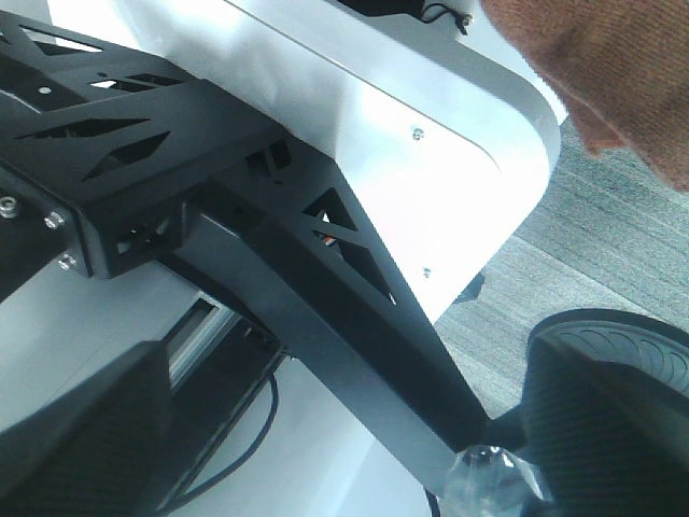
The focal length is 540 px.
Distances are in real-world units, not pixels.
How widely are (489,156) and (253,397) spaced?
20.7 cm

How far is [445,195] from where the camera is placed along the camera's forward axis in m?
0.352

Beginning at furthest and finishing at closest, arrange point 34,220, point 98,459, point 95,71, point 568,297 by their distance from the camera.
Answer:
point 568,297, point 95,71, point 34,220, point 98,459

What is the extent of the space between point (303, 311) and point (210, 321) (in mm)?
82

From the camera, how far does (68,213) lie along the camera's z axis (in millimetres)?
228

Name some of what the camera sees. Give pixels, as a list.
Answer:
- towel (615, 75)
- black wheel (605, 343)

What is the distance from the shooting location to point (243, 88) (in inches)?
13.42

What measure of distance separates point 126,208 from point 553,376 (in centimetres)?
20.2

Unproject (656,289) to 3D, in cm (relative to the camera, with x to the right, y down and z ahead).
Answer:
(67.5, 10.6, 117.9)

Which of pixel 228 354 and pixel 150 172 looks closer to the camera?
pixel 150 172

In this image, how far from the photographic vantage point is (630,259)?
3.791ft

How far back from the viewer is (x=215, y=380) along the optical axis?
0.325 metres

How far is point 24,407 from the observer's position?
286 mm

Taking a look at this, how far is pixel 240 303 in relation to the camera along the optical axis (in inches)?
13.39

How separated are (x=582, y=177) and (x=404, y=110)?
2.874 ft

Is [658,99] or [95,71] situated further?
[95,71]

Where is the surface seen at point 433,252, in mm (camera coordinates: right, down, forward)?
(66, 9, 403)

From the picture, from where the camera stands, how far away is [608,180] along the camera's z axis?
41.45 inches
